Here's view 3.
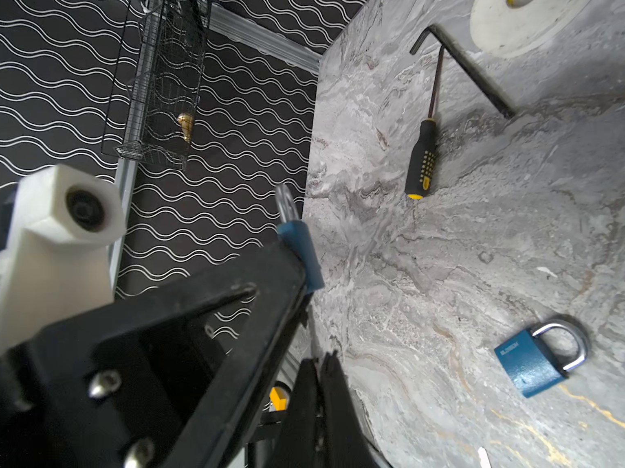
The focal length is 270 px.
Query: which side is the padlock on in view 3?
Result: Right.
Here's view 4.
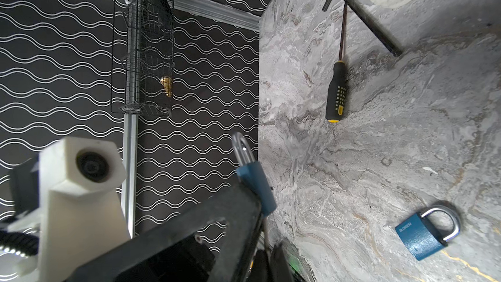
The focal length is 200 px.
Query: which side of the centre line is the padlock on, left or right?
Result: Right.
